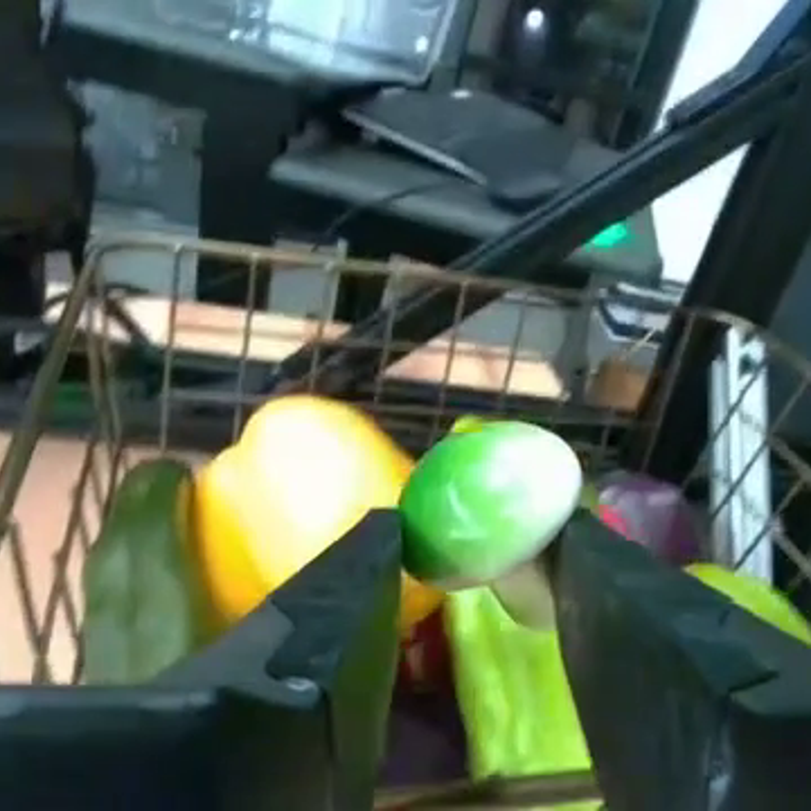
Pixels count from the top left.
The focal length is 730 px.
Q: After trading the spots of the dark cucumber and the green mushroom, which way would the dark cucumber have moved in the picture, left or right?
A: Right.
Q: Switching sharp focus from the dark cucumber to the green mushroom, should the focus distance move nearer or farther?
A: Nearer.
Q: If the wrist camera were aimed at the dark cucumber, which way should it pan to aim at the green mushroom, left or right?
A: Right.
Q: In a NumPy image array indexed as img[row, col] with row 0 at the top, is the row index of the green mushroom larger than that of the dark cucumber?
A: No.
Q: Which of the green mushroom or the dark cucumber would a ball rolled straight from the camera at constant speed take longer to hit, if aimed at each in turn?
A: The dark cucumber.
